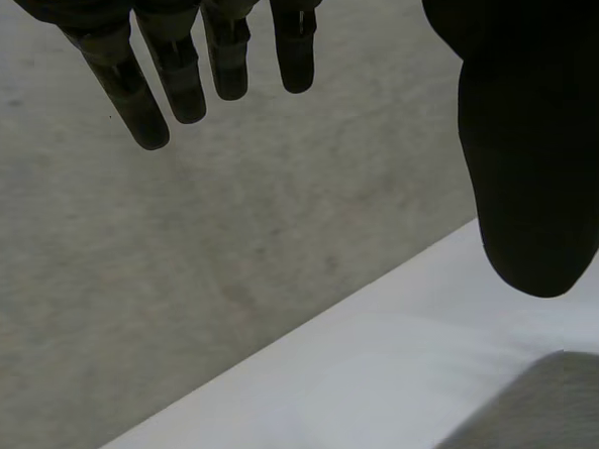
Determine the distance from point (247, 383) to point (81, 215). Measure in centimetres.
Approximately 34.1 centimetres
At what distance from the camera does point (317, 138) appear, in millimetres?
Approximately 736 millimetres
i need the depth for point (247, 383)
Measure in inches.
Approximately 21.8 inches
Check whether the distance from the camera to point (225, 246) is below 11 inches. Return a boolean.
False
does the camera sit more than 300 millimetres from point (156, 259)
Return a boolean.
True
